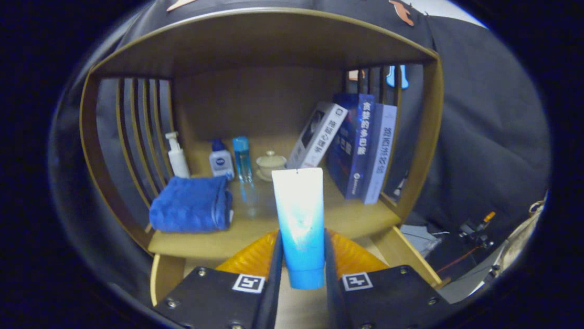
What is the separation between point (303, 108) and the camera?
0.498 metres

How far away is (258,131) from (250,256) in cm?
45.4

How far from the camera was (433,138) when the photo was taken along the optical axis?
0.213 metres

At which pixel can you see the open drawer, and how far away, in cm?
(405, 248), 25.0 cm

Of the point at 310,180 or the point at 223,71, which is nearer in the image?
the point at 310,180

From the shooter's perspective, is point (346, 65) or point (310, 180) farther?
point (346, 65)

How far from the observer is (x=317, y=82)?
18.36 inches

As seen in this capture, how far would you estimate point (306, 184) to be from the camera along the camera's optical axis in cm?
12.4

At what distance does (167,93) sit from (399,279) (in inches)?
22.74

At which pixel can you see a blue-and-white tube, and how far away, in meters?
(299, 222), 0.121 meters

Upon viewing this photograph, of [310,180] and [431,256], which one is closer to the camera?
[310,180]

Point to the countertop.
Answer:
(257, 216)

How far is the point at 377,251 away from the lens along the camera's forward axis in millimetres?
338

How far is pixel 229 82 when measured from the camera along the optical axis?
0.413 metres

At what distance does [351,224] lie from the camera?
1.011 feet

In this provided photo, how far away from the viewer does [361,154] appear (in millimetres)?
336

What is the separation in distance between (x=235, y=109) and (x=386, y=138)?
1.322 feet

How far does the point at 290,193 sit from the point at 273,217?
0.791 ft

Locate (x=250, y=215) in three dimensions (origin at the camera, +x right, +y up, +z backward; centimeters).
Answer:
(-9.1, -12.3, -34.5)

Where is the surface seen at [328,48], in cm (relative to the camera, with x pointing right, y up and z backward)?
(6.5, 25.8, -25.4)
